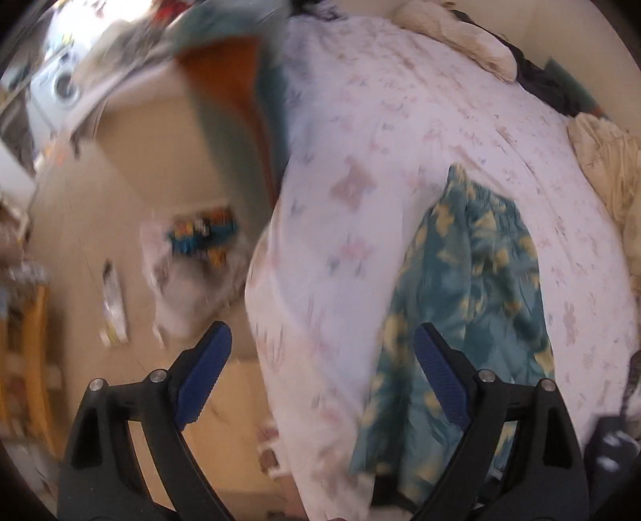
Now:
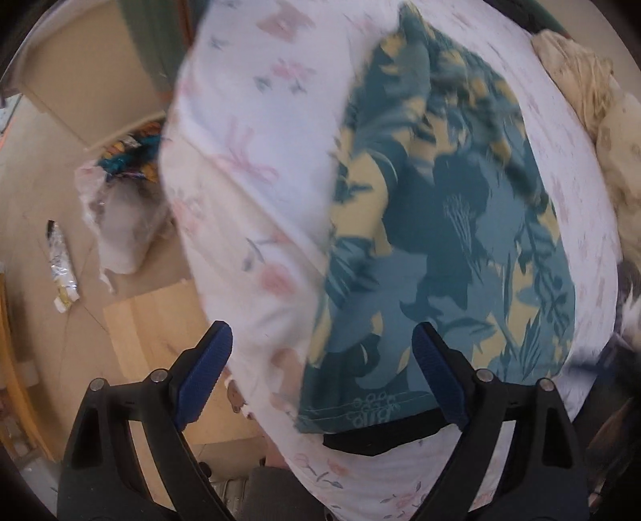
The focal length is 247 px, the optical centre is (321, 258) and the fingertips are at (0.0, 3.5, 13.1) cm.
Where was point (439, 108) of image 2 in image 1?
[466, 282]
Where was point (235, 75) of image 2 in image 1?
[313, 252]
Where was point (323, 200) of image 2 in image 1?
[367, 370]
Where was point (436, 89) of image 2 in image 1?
[467, 261]
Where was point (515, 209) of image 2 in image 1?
[517, 351]
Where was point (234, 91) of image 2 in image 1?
[314, 272]
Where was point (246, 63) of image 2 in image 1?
[321, 238]
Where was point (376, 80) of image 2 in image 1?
[418, 265]
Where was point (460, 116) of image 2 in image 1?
[482, 284]
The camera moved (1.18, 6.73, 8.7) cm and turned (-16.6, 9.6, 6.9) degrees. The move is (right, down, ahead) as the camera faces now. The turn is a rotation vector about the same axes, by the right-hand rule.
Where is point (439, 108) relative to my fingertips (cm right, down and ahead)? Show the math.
Same point in image 1: (466, 282)
Lens distortion: too large to triangulate
Estimated depth ≈ 17.2 cm
Right of the camera ≈ 10.5 cm
Down from the camera ≈ -13.4 cm
From the fingertips = (right, down, depth) - fingertips = (10.5, -13.4, 17.2) - (0.0, 3.5, 13.1) = (10.5, -16.9, 4.1) cm
Is that point where the fingertips would close? no
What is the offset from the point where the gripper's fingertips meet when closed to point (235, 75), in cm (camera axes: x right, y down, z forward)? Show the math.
Same point in image 1: (313, 252)
Lens distortion: too large to triangulate
Estimated depth ≈ 14.0 cm
Right of the camera ≈ -6.5 cm
Down from the camera ≈ -13.8 cm
From the fingertips = (right, down, depth) - fingertips = (-6.5, -13.8, 14.0) - (0.0, 3.5, 13.1) = (-6.5, -17.3, 0.9) cm
Is that point where the fingertips would close? no
